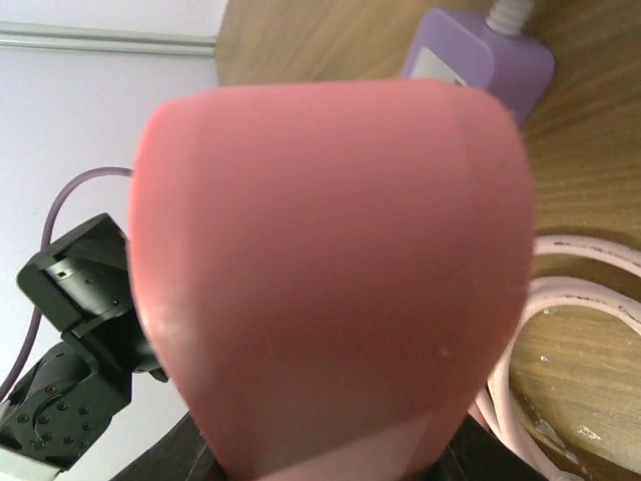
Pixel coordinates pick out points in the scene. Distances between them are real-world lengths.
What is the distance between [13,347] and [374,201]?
2.470 ft

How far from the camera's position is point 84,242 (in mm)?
260

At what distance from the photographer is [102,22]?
614 mm

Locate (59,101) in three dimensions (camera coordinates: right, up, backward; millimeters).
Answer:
(-426, 228, -629)

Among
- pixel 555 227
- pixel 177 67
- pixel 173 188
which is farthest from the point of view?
pixel 177 67

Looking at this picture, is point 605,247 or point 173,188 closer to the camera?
point 173,188

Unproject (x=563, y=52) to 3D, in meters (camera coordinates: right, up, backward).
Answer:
(0.087, 0.068, -0.140)

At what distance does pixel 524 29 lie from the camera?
15.2 centimetres

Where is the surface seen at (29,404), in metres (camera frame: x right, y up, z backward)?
(-0.196, -0.108, -0.259)

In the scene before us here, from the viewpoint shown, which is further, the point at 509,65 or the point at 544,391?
the point at 544,391

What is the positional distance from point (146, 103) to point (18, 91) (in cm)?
18.4

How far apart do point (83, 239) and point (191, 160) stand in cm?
25.9

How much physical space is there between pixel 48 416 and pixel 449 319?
0.32 metres

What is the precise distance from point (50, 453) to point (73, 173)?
0.50 metres

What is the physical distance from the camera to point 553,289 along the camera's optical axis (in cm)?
14.6

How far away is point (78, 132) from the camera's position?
0.64m

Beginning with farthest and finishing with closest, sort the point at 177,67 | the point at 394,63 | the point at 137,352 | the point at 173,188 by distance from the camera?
the point at 177,67
the point at 137,352
the point at 394,63
the point at 173,188

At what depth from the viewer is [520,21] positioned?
0.14 m

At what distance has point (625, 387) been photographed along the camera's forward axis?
136 mm

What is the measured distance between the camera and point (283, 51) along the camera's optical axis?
1.260 feet

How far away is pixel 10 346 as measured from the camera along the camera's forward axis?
0.60m

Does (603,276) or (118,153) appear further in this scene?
(118,153)

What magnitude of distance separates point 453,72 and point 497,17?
0.92 inches
